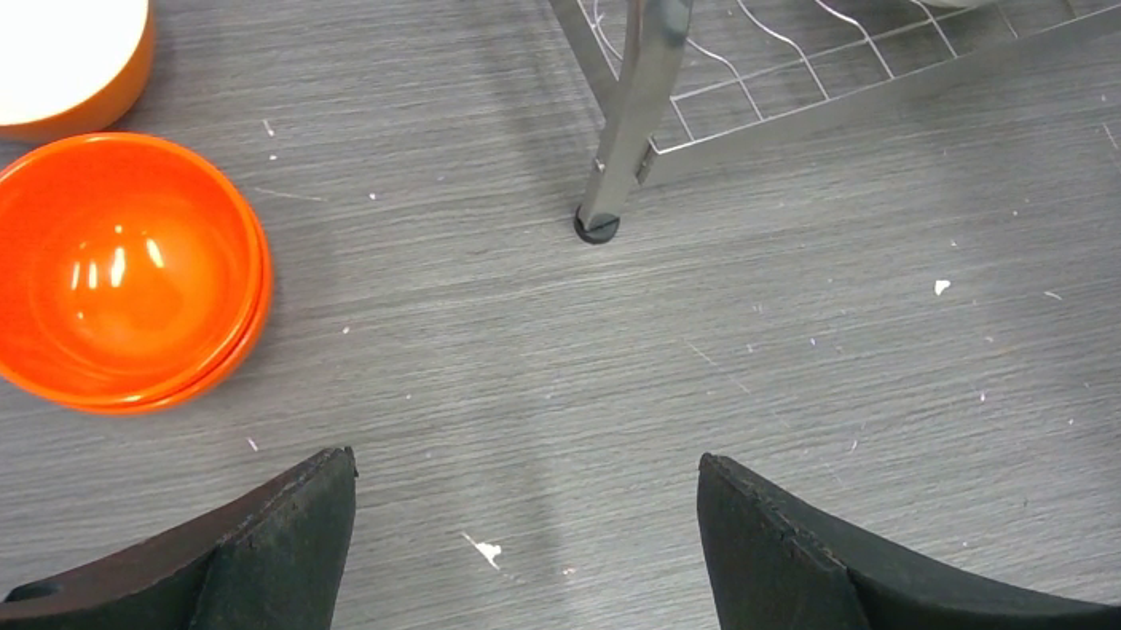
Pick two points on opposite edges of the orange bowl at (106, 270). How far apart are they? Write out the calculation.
Actual size ≈ 10.9 cm
Edge pixels: (106, 134), (106, 405)
Apparent size = 405 - 134 = 271 px
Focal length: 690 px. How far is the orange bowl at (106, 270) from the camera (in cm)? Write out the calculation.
Distance from the camera = focal length * actual size / apparent size = 690 * 10.9 / 271 = 27.8 cm
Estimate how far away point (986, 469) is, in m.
0.349
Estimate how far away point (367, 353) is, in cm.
33.6
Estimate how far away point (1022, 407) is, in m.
0.358
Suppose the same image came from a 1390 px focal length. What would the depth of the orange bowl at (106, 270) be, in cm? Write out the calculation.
Distance from the camera = focal length * actual size / apparent size = 1390 * 10.9 / 271 = 55.9 cm
